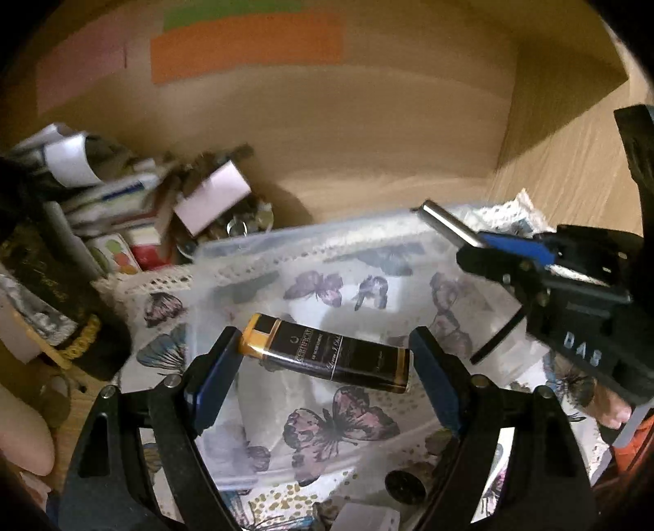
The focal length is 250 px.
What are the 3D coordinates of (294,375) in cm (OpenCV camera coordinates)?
(-2.4, 8.4, 17.7)

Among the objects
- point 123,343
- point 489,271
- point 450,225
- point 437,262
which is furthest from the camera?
point 437,262

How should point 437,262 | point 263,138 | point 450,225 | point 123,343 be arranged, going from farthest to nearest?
point 437,262 > point 263,138 > point 123,343 > point 450,225

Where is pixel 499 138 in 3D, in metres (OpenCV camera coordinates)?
(0.309, -0.225, 0.327)

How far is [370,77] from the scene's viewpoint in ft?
0.755

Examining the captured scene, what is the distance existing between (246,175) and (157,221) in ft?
0.429

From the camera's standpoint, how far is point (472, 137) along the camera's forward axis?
31.9 centimetres

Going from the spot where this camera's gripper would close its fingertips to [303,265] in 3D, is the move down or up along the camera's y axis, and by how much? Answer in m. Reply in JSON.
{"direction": "up", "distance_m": 0.033}

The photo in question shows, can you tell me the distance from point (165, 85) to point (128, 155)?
0.274ft

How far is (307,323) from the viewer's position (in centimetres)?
21.2

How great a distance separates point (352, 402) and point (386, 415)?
2.7 centimetres

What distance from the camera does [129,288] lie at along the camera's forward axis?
0.592ft

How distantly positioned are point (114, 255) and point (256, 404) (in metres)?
0.173

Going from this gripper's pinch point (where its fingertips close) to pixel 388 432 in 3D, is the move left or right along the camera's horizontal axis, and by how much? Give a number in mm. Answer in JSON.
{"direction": "right", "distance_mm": 44}

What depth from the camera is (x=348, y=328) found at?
210mm

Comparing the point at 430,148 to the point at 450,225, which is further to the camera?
the point at 430,148

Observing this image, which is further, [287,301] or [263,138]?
[263,138]

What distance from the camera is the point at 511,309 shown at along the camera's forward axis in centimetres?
21.9

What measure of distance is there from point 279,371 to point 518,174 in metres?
0.465

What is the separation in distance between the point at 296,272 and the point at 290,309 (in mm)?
46

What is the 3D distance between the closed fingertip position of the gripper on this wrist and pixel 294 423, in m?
0.082

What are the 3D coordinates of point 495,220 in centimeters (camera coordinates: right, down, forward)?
(26.8, -7.0, 32.9)

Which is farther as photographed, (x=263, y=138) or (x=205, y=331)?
(x=263, y=138)

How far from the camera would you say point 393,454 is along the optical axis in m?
0.131

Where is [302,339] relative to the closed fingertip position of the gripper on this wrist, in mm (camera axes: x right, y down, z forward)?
(-10, -1, -22)

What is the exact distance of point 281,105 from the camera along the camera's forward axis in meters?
0.231

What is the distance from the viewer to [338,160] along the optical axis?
0.980 ft
